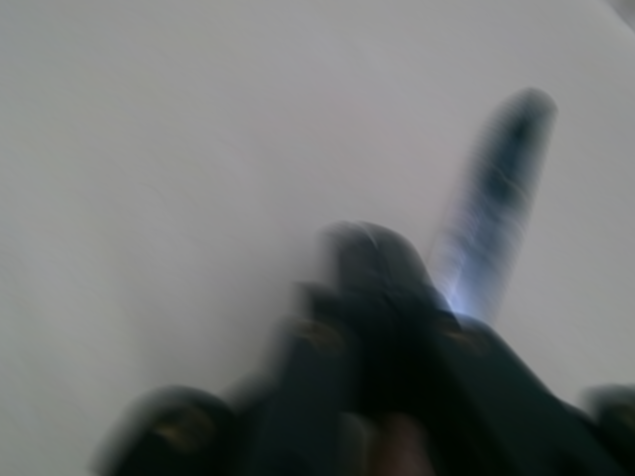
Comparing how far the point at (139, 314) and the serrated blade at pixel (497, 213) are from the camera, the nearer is the point at (139, 314).
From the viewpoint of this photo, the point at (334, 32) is 150 millimetres away.
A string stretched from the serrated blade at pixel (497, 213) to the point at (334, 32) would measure 83 millimetres.
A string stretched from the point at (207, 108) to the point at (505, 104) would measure 101 millimetres.
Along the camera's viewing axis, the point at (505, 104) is 150 millimetres out.
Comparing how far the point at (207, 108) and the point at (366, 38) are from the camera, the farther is the point at (366, 38).
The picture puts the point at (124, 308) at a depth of 101 millimetres.
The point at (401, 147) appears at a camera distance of 134 millimetres.
